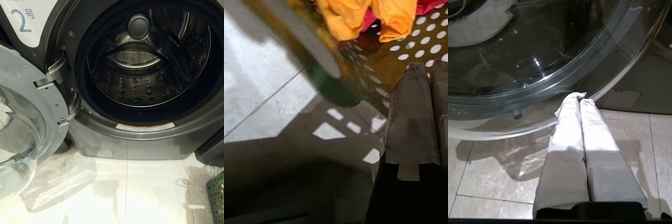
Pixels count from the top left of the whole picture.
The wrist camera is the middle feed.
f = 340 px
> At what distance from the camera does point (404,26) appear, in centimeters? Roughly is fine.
about 48 centimeters
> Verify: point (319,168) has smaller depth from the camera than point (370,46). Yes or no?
no
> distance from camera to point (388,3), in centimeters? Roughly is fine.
about 47 centimeters
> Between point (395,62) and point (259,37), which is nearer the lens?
point (395,62)
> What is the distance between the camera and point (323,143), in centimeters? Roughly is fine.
about 68 centimeters
